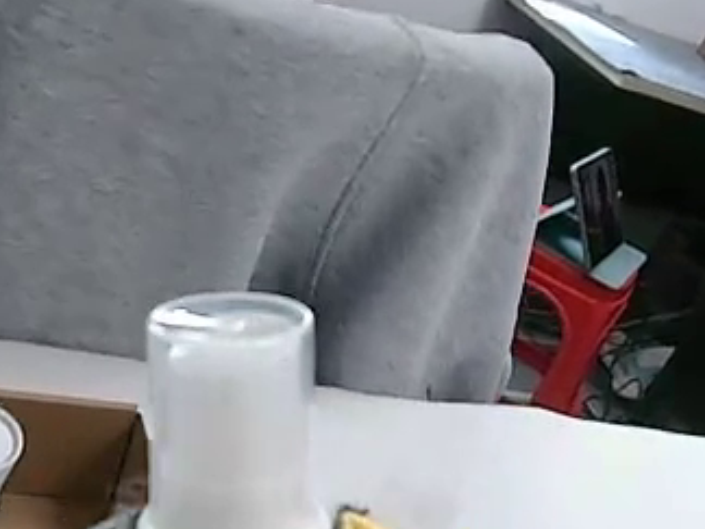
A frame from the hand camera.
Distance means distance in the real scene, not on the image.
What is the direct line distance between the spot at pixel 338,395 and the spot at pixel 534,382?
148.2 centimetres.
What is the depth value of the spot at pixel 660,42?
253.9 centimetres.
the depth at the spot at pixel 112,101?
43.5 centimetres.
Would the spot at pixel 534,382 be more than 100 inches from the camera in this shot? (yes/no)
No.
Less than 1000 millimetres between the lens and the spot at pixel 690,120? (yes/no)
No.
